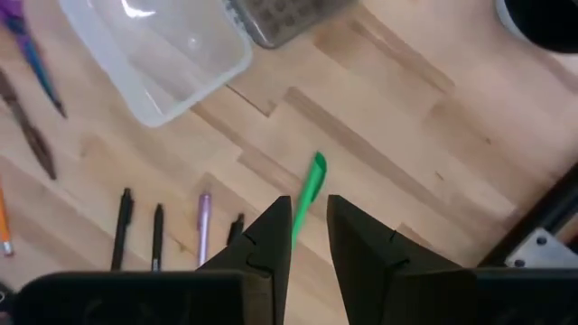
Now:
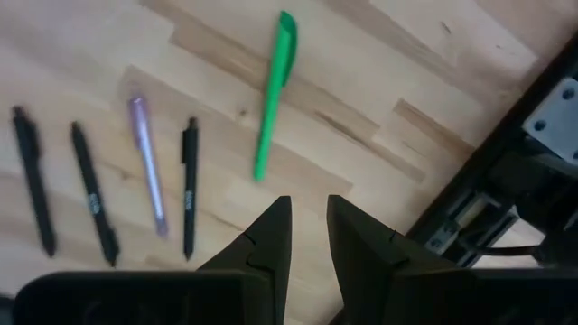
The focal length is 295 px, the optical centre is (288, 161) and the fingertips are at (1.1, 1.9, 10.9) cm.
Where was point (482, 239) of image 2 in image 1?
out of view
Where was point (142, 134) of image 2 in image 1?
[203, 220]
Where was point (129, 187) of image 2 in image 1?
[183, 257]
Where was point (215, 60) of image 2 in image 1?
[265, 177]
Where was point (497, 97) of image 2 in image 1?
[483, 232]
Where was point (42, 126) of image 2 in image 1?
[138, 204]
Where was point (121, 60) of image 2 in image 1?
[203, 168]
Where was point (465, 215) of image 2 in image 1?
out of view
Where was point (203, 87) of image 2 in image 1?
[253, 193]
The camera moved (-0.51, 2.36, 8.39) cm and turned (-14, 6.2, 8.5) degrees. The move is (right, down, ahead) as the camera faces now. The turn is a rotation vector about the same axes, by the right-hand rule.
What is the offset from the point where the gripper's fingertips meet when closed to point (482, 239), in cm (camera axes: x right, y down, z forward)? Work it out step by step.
Match in image 1: out of view, so can't triangulate
Depth ≈ 28.4 cm
Right of the camera ≈ 19.0 cm
Down from the camera ≈ 7.7 cm
Offset = (right, down, depth) − fingertips = (19.0, 7.7, 28.4) − (1.1, 1.9, 10.9) = (17.9, 5.8, 17.5) cm
Would closing now pinch that exact spot? no
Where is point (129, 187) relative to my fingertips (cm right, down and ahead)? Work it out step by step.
Match in image 1: (183, 257)
Lens distortion: small
Without the rotation = (183, 257) rotated by (14, -6.2, -8.5) degrees = (163, 201)
Disparity in x = 163 − 129 = 34 px
Pixels from centre = 163 − 288 = -125 px
Depth = (focal length × move right − pixels from centre × move ahead) / disparity = (295 × (-0.51) − (-125) × 8.39) / 34 = (-150.45 − (-1048.75)) / 34 = 898.3 / 34 = 26.4 cm
Right of the camera = (x − centre x) × depth / focal length = (129 − 288) × 26.4 / 295 = -14.2 cm
Down from the camera = (y − centre y) × depth / focal length = (187 − 161) × 26.4 / 295 = 2.3 cm
Offset = (right, down, depth) − fingertips = (-14.2, 2.3, 26.4) − (1.1, 1.9, 10.9) = (-15.3, 0.4, 15.5) cm
Would closing now pinch that exact spot? no
